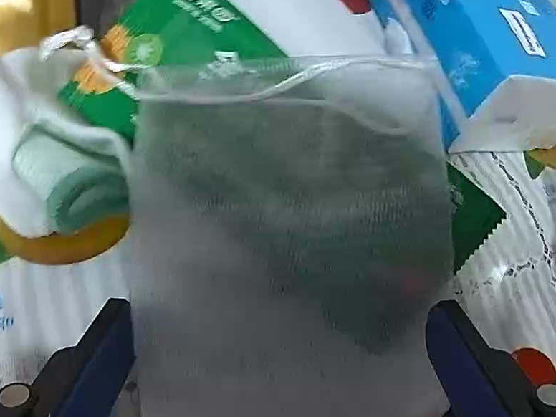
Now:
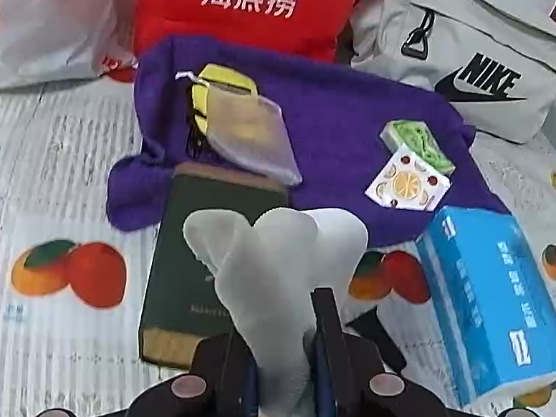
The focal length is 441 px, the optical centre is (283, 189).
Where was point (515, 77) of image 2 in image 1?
out of view
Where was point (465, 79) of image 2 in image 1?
out of view
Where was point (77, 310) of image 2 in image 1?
out of view
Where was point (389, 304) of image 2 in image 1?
hidden
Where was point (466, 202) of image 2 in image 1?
out of view
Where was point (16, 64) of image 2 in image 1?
out of view
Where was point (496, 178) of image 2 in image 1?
out of view
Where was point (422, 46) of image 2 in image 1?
out of view
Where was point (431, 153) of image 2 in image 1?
out of view
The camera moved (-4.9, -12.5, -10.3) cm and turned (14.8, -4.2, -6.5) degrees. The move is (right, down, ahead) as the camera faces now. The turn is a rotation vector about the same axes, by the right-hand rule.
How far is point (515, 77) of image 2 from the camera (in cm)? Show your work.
Same point in image 1: out of view, so can't triangulate
Estimated depth ≈ 50.7 cm
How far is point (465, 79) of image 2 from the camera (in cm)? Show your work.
Same point in image 1: out of view, so can't triangulate
Estimated depth ≈ 50.0 cm
